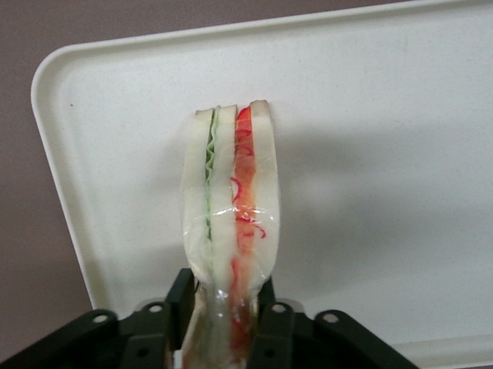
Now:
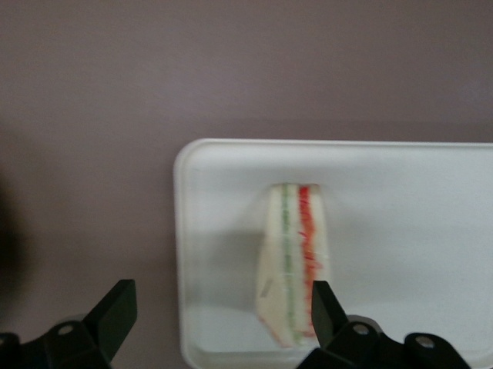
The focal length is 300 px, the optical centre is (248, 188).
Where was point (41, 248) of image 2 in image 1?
out of view
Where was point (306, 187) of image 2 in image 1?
[249, 109]
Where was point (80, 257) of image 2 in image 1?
out of view
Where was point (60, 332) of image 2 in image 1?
on the gripper
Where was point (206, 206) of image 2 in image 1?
[99, 161]
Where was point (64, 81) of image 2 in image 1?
out of view
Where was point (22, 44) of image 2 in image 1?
out of view
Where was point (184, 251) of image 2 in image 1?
[84, 234]
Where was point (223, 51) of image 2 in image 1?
out of view
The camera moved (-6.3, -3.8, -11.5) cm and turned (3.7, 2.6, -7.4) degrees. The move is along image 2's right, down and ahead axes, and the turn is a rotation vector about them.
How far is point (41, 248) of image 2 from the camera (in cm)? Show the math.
In image 1: out of view, so can't triangulate
Depth by eye ~ 31.9 cm
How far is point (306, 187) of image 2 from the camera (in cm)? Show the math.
In image 1: (249, 109)
Lens distortion: small
With the camera's turn undone = (249, 109) rotated by (-3.7, -2.6, 7.4) degrees = (244, 129)
Parallax in x = 244 - 306 = -62 px
Pixels from centre = 244 - 248 = -4 px
Depth = (focal length * move right - pixels from centre * move ahead) / parallax = (300 * (-6.3) - (-4) * (-11.5)) / (-62) = (-1890 - 46) / (-62) = -1936 / (-62) = 31.2 cm
